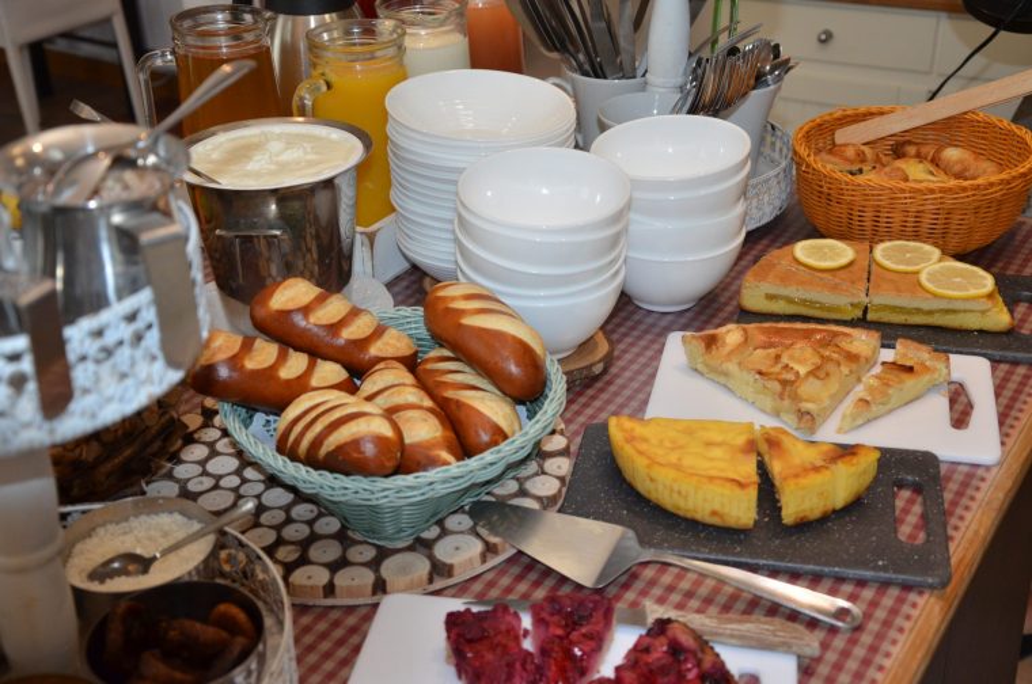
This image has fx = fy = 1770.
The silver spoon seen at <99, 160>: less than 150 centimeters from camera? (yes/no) yes
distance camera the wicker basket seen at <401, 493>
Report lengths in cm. about 128.6 centimeters
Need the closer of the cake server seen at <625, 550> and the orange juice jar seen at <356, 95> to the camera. the cake server
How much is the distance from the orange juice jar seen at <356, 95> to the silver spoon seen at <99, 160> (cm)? about 76.3 centimeters
